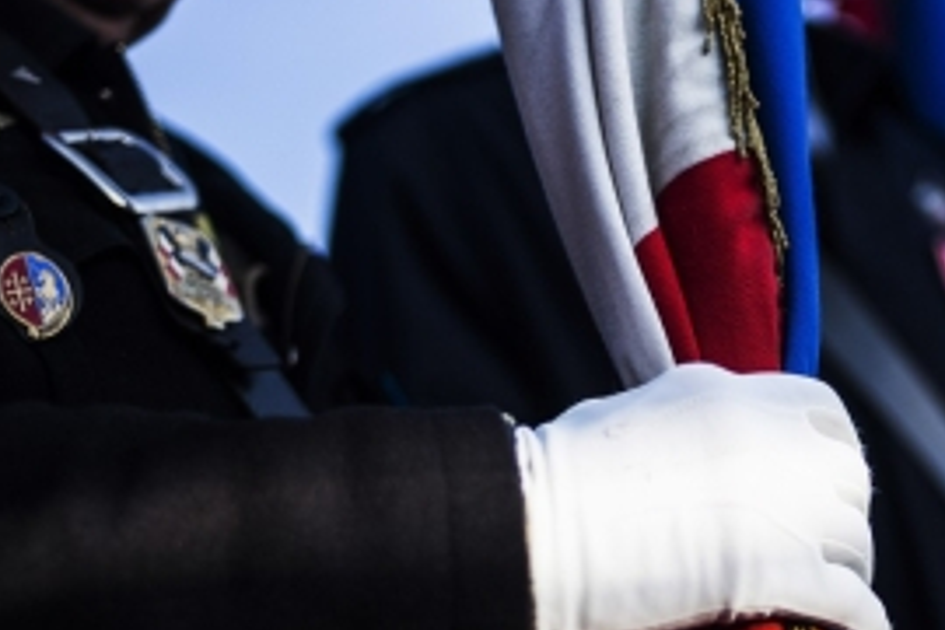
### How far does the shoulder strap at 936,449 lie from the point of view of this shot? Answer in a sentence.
Along the camera's viewing axis, the shoulder strap at 936,449 is 1268 millimeters out.

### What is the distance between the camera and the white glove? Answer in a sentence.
Relative to the camera, the white glove sits at a depth of 709 millimeters.

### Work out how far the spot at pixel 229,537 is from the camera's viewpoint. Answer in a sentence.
The range from the camera to the spot at pixel 229,537 is 670 millimeters.

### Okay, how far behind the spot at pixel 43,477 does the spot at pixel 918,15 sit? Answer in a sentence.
Depth-wise, the spot at pixel 918,15 exceeds the spot at pixel 43,477 by 1050 millimeters.

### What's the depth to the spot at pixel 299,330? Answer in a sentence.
Measured from the camera, the spot at pixel 299,330 is 937 millimeters away.

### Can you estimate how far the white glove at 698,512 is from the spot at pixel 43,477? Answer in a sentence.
The distance separating the spot at pixel 43,477 and the white glove at 698,512 is roughly 184 millimeters.

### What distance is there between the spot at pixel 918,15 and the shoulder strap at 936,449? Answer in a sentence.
A straight line from the spot at pixel 918,15 to the shoulder strap at 936,449 would be 554 millimeters long.

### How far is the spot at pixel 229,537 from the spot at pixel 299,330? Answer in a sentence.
Taking depth into account, the spot at pixel 229,537 and the spot at pixel 299,330 are 280 millimeters apart.

